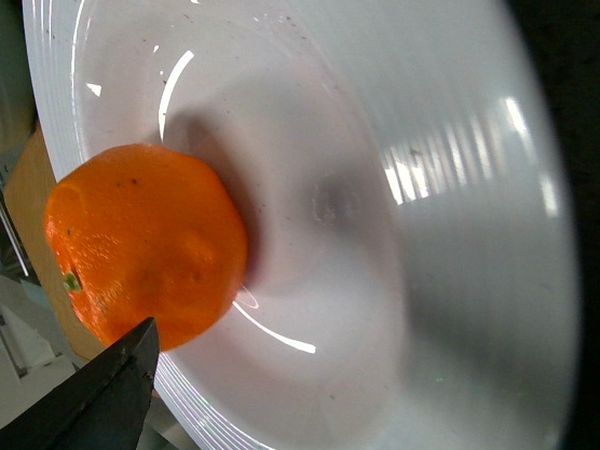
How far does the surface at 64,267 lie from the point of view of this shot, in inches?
Approximately 5.5 in.
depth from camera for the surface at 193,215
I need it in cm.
That's 13.7 cm.
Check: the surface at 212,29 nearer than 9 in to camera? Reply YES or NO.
YES
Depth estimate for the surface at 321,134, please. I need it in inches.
The surface at 321,134 sits about 4.4 in away.
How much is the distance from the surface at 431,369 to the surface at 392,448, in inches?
About 1.2 in apart.
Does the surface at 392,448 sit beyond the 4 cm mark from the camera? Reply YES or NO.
YES
